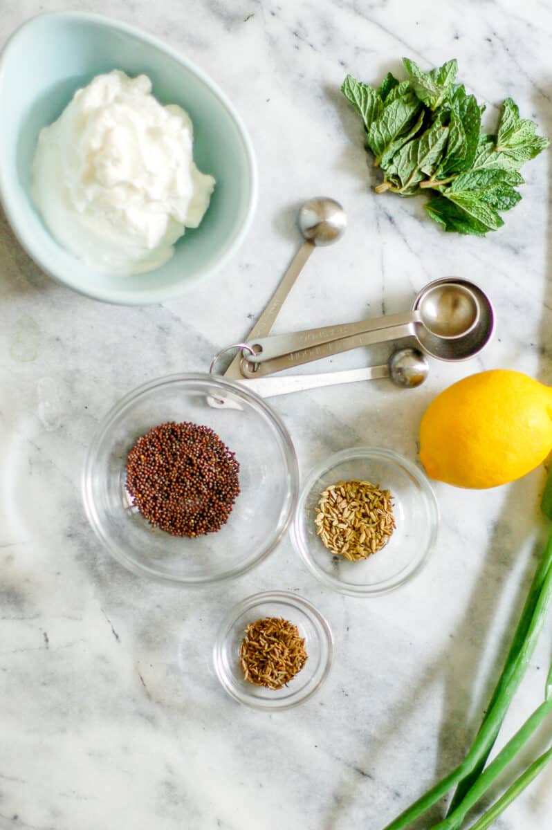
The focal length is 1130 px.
The stainless steel measuring spoon at <390, 333> appears at a camera distance of 60 cm.
The measuring spoon set is roughly 9 cm across.
Seen from the camera, the measuring spoon set lies at a depth of 61 cm.
The physical length of the measuring spoon set comes to roughly 15 cm.
The true width of the clear glass bowl at <248, 509> is 11 cm.
The z-distance from the camera to the clear glass bowl at <248, 509> is 61 cm.
